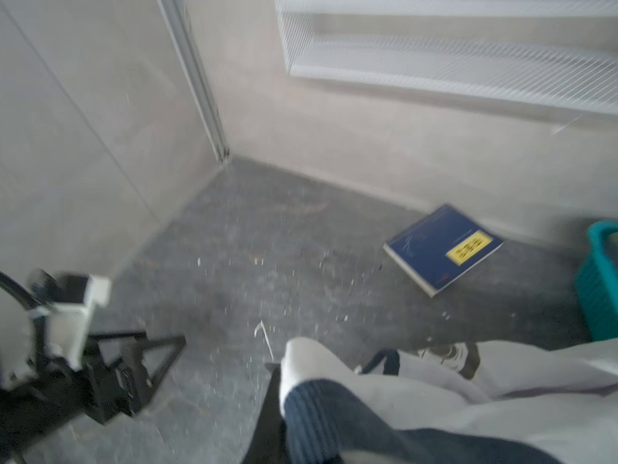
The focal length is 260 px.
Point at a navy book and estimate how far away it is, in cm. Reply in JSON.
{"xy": [443, 245], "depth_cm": 51.5}
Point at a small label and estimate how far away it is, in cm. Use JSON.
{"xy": [472, 245], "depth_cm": 50.6}
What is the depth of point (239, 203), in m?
0.672
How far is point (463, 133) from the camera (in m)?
0.469
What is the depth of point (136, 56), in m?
0.556
